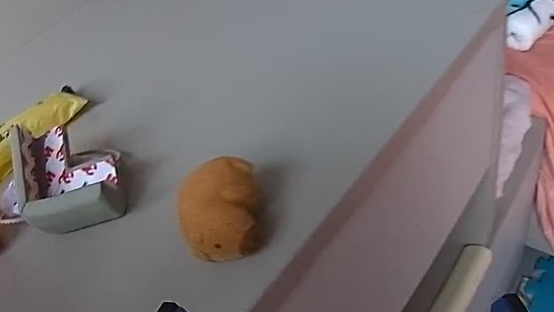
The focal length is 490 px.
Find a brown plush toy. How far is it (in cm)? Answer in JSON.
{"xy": [218, 201], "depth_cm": 20.0}
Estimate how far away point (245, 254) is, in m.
0.206
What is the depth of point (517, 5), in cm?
77.0
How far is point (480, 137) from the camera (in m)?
0.402
